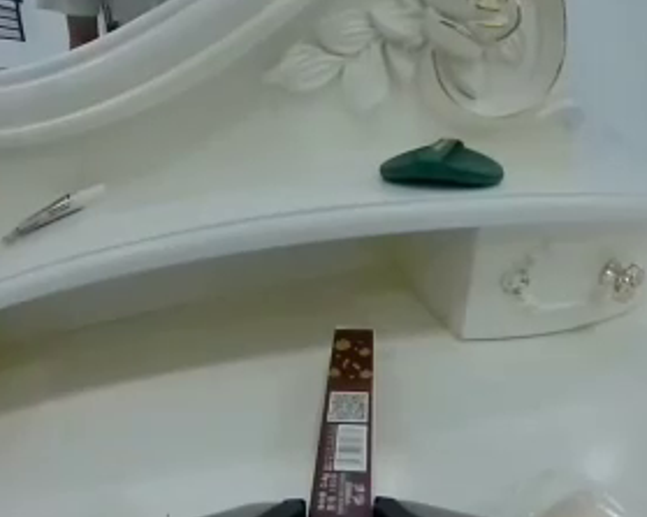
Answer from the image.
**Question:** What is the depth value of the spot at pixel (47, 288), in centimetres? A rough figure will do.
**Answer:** Roughly 13 centimetres

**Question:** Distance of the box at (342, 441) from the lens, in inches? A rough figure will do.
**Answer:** Roughly 4 inches

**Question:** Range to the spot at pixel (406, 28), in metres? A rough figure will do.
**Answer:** Roughly 0.21 metres

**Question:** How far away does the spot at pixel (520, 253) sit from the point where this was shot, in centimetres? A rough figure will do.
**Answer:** Roughly 16 centimetres

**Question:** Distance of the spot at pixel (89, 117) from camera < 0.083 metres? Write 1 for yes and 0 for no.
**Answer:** 0

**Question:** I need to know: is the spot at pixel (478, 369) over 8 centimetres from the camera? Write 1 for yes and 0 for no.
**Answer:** 1

